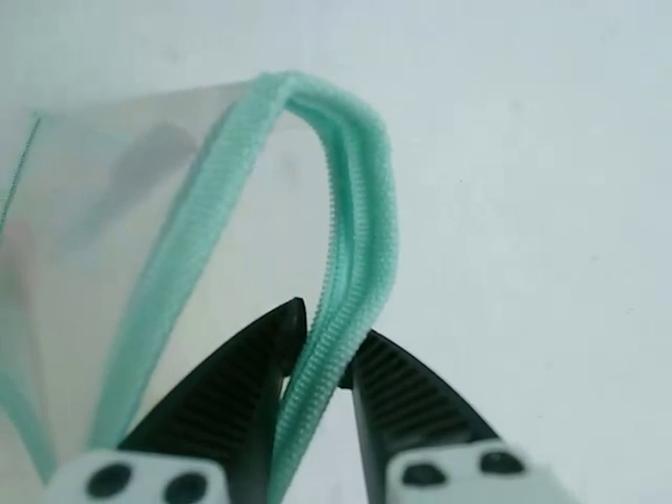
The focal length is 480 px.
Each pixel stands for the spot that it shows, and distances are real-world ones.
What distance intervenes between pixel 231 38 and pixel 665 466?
0.376m

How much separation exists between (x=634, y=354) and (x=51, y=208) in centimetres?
34.8

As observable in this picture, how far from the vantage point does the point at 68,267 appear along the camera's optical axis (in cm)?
22.6

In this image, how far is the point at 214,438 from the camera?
85 millimetres

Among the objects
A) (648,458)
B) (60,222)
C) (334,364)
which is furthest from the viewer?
(648,458)

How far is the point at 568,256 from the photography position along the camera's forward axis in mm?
300

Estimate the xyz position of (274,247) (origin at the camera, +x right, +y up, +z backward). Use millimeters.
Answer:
(-29, -1, -249)

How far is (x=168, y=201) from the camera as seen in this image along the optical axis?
23.3cm

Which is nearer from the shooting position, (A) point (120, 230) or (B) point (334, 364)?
(B) point (334, 364)

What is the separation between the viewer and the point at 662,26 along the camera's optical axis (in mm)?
352

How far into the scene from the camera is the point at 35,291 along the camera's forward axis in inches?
8.84

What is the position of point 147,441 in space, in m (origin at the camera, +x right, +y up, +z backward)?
(-0.032, -0.035, -0.085)

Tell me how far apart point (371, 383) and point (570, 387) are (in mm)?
246

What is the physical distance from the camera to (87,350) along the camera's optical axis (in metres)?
0.228

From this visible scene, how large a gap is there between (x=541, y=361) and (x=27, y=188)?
0.297 meters

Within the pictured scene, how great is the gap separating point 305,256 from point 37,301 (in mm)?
129

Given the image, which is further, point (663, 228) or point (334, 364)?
point (663, 228)

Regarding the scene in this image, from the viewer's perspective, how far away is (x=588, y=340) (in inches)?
11.82

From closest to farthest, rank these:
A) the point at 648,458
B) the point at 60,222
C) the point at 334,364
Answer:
the point at 334,364 → the point at 60,222 → the point at 648,458

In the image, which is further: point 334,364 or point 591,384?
point 591,384

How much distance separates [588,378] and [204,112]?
27.7cm

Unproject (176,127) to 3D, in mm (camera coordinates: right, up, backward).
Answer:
(-76, 58, -237)

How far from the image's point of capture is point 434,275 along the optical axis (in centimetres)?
28.3
